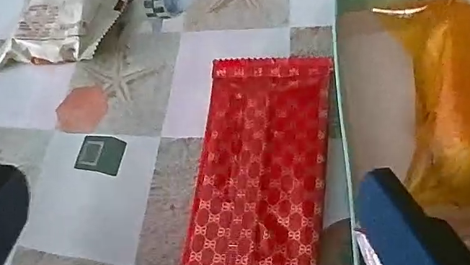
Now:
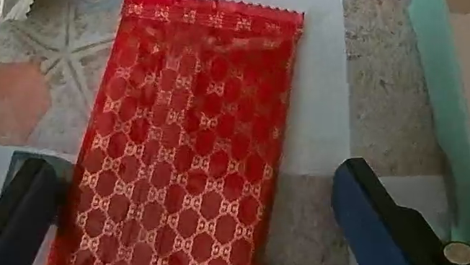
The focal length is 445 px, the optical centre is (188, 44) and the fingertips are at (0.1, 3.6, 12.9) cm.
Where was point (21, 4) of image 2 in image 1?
[89, 50]
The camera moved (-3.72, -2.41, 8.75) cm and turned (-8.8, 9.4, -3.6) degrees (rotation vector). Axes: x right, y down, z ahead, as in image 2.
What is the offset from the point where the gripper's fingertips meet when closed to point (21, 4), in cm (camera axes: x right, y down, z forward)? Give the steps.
Match in image 1: (89, 50)
Lens distortion: small
With the camera's turn undone = (89, 50) rotated by (8.8, -9.4, 3.6) degrees = (9, -29)
Shift in y = -29 - 4 = -33 px
Pixels from centre = -29 - 44 = -73 px
Depth = (focal length * move down - pixels from centre * move ahead) / shift = (445 * (-2.41) - (-73) * 8.75) / (-33) = (-1072.45 - (-638.75)) / (-33) = -433.7 / (-33) = 13.1 cm
Right of the camera ≈ -5.2 cm
Down from the camera ≈ -1.2 cm
Offset = (right, down, depth) - fingertips = (-5.2, -1.2, 13.1) - (0.1, 3.6, 12.9) = (-5.3, -4.8, 0.2) cm
Would closing now pinch that exact spot? no
